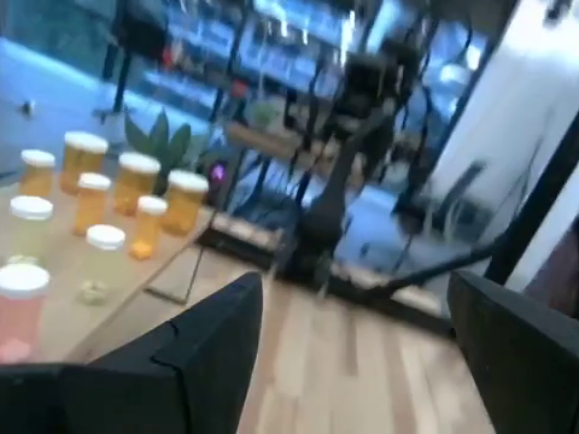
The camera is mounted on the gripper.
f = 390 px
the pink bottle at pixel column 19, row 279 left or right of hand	Left.
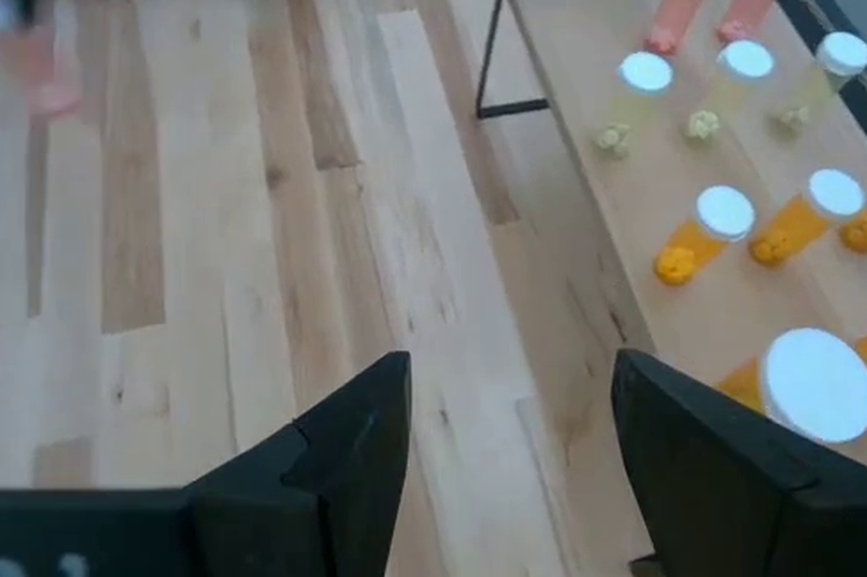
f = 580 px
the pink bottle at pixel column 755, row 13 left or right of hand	Right.
